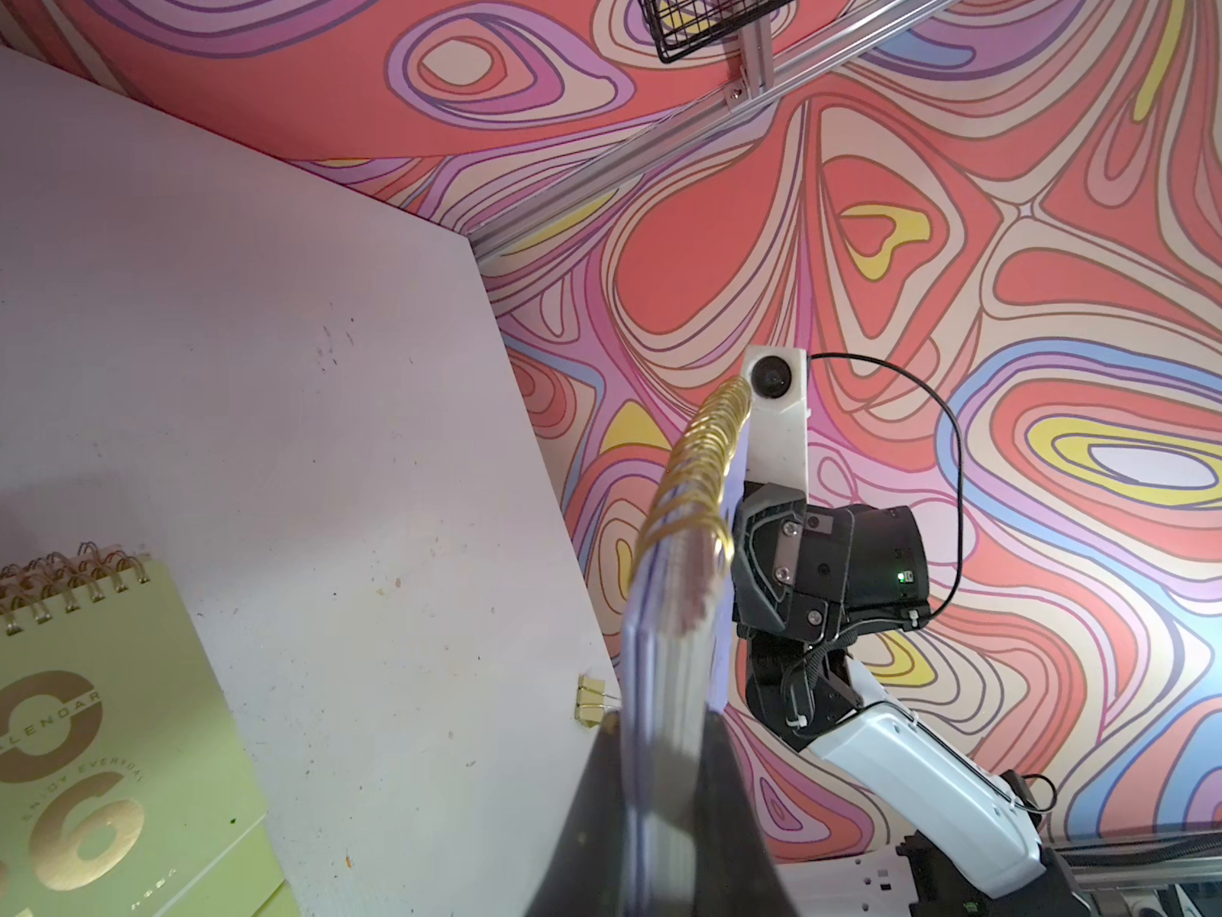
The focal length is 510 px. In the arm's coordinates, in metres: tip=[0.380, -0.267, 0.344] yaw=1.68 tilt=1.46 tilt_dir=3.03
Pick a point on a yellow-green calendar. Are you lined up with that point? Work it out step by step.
Yellow-green calendar: pixel (87, 800)
Spot straight below the gripper: left of the image
Gap right in the image ≈ 0.026 m
Gap up in the image ≈ 0.032 m
Image right, in the arm's axes = (cos(yaw), sin(yaw)) = (cos(1.68), sin(1.68)) = (-0.109, 0.994)
Image up, in the arm's axes = (-sin(yaw), cos(yaw)) = (-0.994, -0.109)
Move = gap right * image right + gap up * image up = 0.026 * (-0.109, 0.994) + 0.032 * (-0.994, -0.109) = (-0.035, 0.022) m
Goal = tip + move = (0.380, -0.267) + (-0.035, 0.022) = (0.345, -0.245) m
Length of the move = sqrt((-0.035)^2 + 0.022^2) = 0.041 m
Lined up (within 0.02 m)? 0.041 >= 0.02, so no
